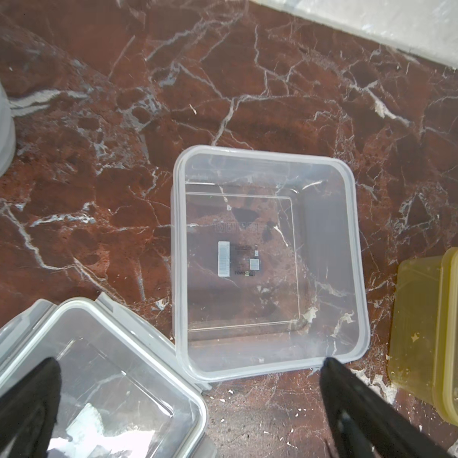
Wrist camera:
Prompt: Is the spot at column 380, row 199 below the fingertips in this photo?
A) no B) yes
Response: A

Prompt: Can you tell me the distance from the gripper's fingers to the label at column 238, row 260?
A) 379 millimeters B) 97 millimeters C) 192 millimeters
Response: C

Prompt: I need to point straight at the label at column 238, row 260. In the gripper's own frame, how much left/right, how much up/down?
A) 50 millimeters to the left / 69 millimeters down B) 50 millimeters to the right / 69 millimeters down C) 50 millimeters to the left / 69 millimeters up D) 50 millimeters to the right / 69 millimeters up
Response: B

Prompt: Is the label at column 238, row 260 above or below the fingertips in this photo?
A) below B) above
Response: B

